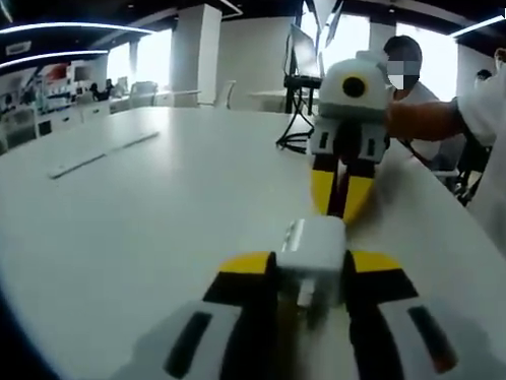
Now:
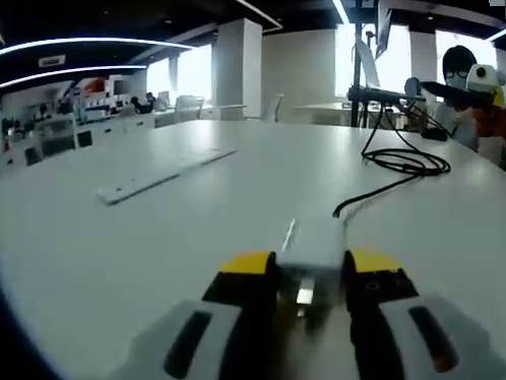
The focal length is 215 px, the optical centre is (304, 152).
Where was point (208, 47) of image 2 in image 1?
[168, 32]
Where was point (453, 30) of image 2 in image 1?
[415, 24]
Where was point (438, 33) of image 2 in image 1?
[399, 25]
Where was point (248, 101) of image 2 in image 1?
[203, 86]
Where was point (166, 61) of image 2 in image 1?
[126, 45]
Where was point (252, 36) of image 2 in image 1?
[211, 21]
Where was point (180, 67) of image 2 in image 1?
[140, 52]
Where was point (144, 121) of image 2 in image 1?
[100, 108]
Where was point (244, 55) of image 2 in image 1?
[201, 40]
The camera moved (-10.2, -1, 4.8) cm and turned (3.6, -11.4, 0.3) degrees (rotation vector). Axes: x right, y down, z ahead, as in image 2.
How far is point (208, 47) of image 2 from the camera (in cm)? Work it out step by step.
Same point in image 1: (168, 32)
Lens distortion: too large to triangulate
Depth ≈ 511.9 cm
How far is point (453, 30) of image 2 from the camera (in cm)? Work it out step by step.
Same point in image 1: (415, 24)
Lens distortion: too large to triangulate
Depth ≈ 359.6 cm
